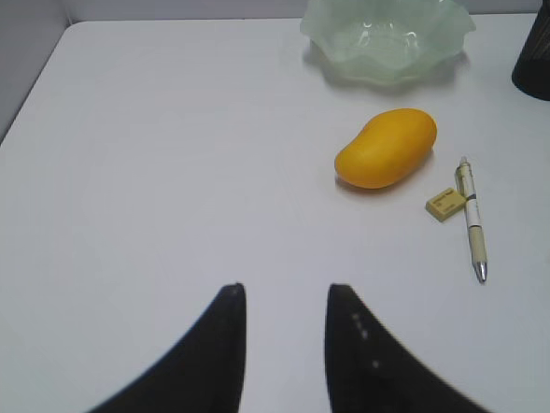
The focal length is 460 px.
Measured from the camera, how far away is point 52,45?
63.4 cm

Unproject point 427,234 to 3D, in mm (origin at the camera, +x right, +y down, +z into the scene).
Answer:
(140, 26, 424)

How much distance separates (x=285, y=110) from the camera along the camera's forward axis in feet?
1.788

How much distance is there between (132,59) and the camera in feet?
2.036

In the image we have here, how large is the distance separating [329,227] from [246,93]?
22.7cm

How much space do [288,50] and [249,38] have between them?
6.3cm

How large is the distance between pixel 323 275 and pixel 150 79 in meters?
0.356

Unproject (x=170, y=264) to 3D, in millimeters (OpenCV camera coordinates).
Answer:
(-93, 52, 409)

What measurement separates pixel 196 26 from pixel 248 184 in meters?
0.329

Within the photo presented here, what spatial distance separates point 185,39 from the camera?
0.650 m

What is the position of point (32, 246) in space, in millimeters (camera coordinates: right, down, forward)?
(-222, 36, 424)

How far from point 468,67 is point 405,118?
20.7cm

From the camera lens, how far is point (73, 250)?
0.421m

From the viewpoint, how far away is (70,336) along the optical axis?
1.206 ft

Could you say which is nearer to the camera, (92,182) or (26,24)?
(92,182)

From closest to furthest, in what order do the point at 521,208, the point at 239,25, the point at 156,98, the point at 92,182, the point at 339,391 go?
the point at 339,391 → the point at 521,208 → the point at 92,182 → the point at 156,98 → the point at 239,25

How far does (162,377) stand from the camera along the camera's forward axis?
7.7cm

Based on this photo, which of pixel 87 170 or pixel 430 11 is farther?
pixel 430 11

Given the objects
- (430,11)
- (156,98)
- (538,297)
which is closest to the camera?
(538,297)

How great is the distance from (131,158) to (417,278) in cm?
31.7

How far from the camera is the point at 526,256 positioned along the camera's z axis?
16.06 inches

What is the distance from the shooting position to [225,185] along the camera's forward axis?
18.44 inches

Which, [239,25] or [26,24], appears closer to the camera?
[26,24]
